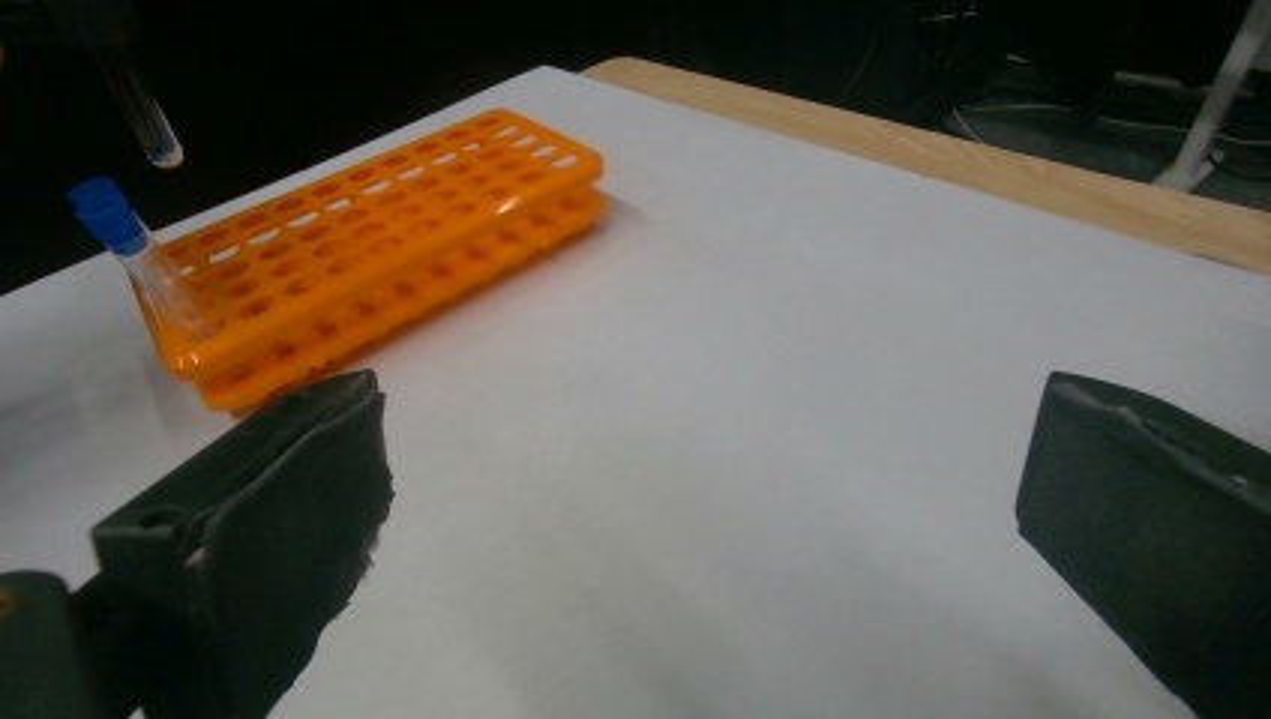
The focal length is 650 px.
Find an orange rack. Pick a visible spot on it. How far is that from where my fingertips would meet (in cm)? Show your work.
Where the fingertips would meet: pixel (685, 396), depth ≈ 11.2 cm
Orange rack: pixel (346, 259), depth ≈ 32.9 cm
Forward = object depth - fingertip depth = 32.9 - 11.2 = 21.7 cm
Right of the fingertips ≈ -15.5 cm
Down from the fingertips ≈ -5.7 cm
Total distance = sqrt(forward^2 + right^2 + down^2) = sqrt(21.7^2 + (-15.5)^2 + (-5.7)^2) = 27.3 cm
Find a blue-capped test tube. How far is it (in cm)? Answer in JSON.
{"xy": [103, 211], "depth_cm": 24.6}
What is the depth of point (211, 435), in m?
0.315
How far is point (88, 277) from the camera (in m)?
0.445
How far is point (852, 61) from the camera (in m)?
1.445
